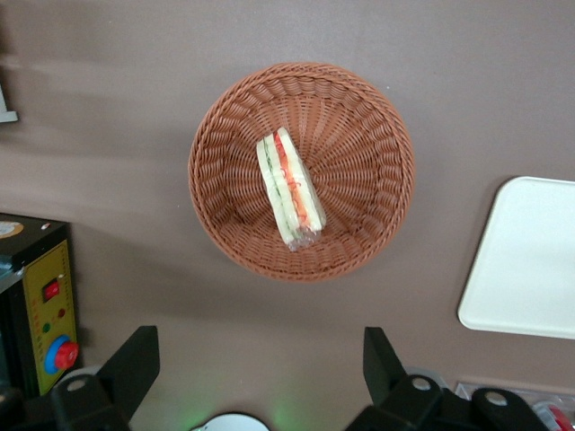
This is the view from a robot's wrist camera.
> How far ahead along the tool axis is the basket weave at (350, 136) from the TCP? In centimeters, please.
32.7cm
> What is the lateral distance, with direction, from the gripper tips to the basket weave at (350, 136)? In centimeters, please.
Right by 9.6cm
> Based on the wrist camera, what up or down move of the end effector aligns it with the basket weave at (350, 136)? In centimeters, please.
Up by 11.2cm
